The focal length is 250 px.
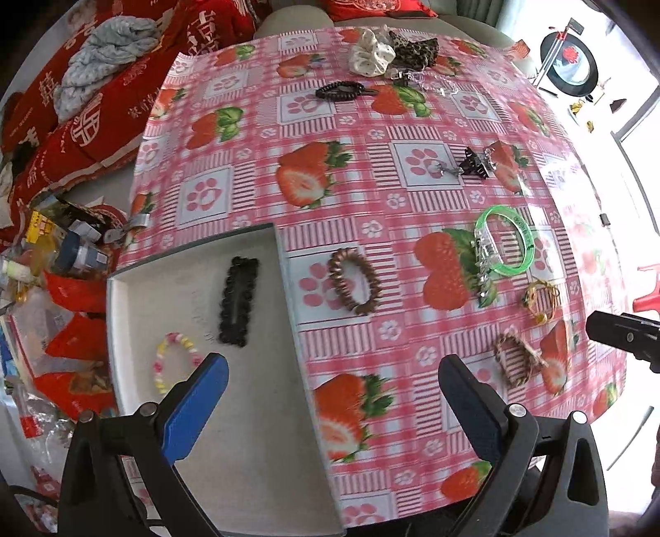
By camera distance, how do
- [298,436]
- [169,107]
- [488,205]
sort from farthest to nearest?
[169,107], [488,205], [298,436]

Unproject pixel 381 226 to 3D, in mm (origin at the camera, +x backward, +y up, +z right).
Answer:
(-237, 54, 47)

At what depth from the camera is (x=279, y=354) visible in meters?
0.211

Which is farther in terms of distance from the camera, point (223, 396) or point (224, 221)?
point (224, 221)

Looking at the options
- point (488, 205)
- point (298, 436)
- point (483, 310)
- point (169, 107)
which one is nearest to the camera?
point (298, 436)

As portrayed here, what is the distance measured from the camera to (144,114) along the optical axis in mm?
682

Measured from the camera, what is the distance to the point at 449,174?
0.813 feet

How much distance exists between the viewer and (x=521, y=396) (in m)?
0.195

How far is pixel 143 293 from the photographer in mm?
228

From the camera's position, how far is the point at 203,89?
30.6 cm

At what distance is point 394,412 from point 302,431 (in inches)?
3.32

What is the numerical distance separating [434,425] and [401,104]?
0.381 m

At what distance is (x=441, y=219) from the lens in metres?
0.237

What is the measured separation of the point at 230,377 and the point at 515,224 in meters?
0.340

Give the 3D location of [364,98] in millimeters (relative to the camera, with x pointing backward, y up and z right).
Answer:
(-277, 248, 42)

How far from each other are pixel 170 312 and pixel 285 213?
0.156m

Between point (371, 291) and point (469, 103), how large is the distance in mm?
337

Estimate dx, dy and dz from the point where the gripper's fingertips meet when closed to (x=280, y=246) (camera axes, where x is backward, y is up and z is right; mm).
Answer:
(-70, 63, -42)

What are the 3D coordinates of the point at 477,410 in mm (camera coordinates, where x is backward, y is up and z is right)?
(-69, -44, 50)

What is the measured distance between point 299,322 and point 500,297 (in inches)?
7.86

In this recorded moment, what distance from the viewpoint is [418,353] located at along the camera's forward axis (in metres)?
0.212

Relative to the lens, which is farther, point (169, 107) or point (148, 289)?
point (169, 107)

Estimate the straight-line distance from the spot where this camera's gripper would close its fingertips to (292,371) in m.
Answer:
0.095

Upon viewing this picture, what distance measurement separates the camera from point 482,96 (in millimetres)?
278

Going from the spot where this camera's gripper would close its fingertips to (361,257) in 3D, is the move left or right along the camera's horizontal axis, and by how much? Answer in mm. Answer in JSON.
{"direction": "right", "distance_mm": 26}

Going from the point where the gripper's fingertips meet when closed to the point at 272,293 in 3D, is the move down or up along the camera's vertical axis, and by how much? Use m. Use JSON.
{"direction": "up", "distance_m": 0.024}

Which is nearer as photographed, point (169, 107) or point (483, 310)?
point (483, 310)
